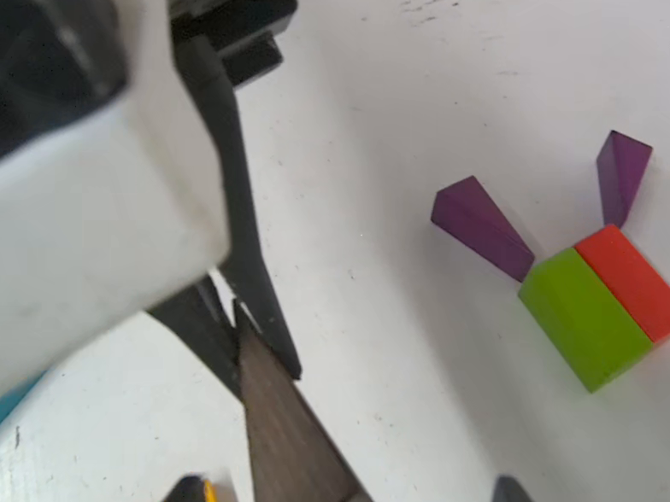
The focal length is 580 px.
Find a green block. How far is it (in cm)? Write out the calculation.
Location: (598, 337)
Endpoints: (550, 340), (611, 294)
Apparent size = √((611 - 550)² + (340 - 294)²) = 76 px
Real size ≈ 3.8 cm
Depth = focal length × real size / apparent size = 580 × 3.8 / 76 = 29.0 cm
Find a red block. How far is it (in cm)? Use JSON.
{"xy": [644, 294], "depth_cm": 29.8}
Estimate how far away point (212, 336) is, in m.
0.140
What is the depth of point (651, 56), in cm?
44.2
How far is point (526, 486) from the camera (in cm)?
27.4
